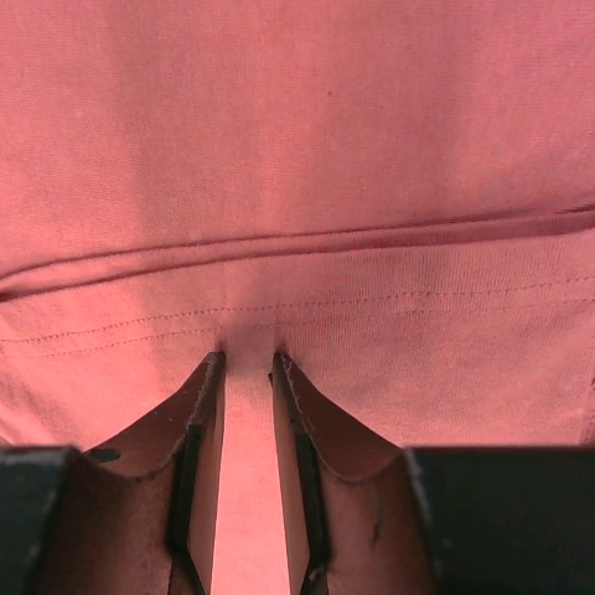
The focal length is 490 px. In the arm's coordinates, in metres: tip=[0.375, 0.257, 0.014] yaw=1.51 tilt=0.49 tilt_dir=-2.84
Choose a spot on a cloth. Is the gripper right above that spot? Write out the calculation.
Cloth: pixel (108, 191)
Spot straight below the gripper: (250, 357)
Error right in the picture ≈ -0.040 m
Error up in the picture ≈ 0.052 m
Picture right, in the arm's axes = (cos(yaw), sin(yaw)) = (cos(1.51), sin(1.51)) = (0.061, 0.998)
Picture up, in the arm's axes = (-sin(yaw), cos(yaw)) = (-0.998, 0.061)
Move = error right × picture right + error up × picture up = -0.040 × (0.061, 0.998) + 0.052 × (-0.998, 0.061) = (-0.054, -0.037) m
New position = tip + move = (0.375, 0.257) + (-0.054, -0.037) = (0.321, 0.220) m
Length of the move = √((-0.054)² + (-0.037)²) = 0.065 m
Lined up (within 0.02 m)? 0.065 ≥ 0.02, so no
